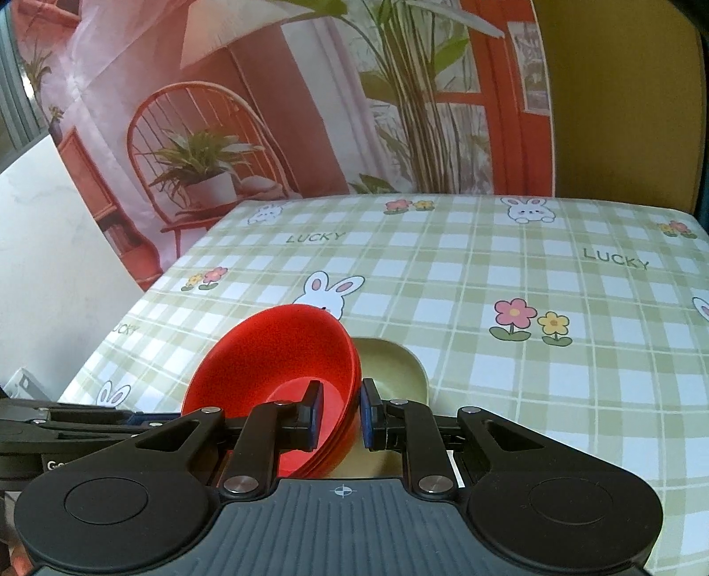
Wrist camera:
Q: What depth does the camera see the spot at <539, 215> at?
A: 39.9 cm
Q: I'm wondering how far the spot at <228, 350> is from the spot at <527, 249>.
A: 35.0 cm
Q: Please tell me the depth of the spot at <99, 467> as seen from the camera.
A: 5.2 cm
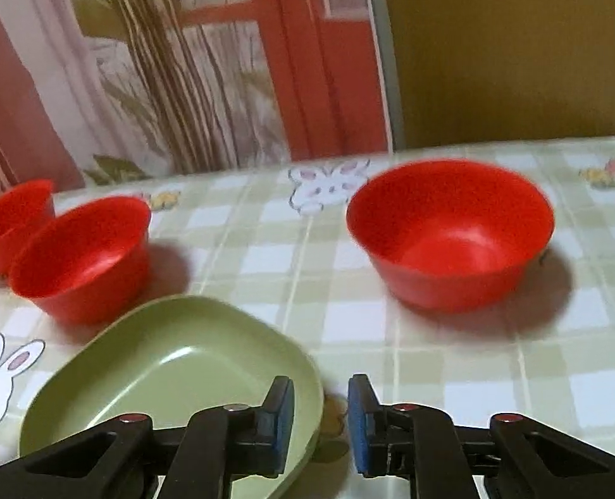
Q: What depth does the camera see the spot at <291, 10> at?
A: 41.4 cm
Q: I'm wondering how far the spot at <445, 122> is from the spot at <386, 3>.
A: 14.0 cm
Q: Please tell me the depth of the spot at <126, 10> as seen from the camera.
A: 42.5 cm
